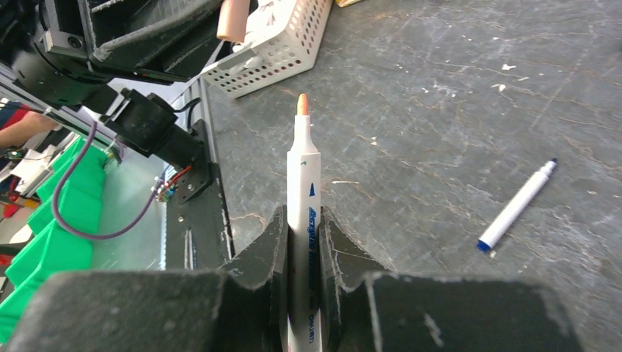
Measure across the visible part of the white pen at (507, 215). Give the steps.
Actual size: about 8.8 cm
Endpoints: (480, 249), (555, 158)
Size in the image = sqrt((555 - 480)^2 + (249 - 158)^2) = 118 px
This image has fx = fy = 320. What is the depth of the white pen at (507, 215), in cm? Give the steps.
Depth = focal length * actual size / size in the image = 320 * 8.8 / 118 = 23.9 cm
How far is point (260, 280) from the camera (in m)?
0.07
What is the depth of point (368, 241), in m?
0.29
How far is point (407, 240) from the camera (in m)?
0.27
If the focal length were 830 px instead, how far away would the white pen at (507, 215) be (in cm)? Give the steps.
Depth = focal length * actual size / size in the image = 830 * 8.8 / 118 = 61.9 cm
